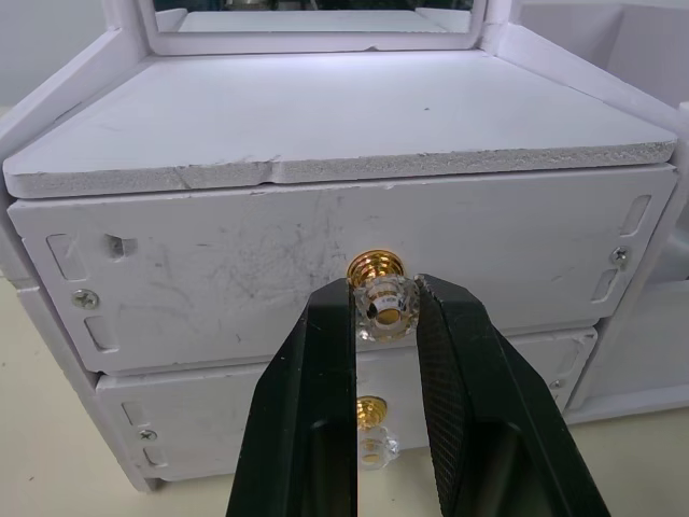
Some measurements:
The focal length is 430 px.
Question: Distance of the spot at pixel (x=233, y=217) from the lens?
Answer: 9.2 cm

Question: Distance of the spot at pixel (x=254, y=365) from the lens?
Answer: 11.9 cm

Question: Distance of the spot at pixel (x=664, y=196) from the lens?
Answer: 10.4 cm

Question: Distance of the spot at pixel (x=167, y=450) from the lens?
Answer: 13.6 cm

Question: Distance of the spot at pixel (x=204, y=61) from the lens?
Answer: 18.3 cm

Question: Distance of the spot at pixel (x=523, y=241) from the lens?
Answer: 10.5 cm

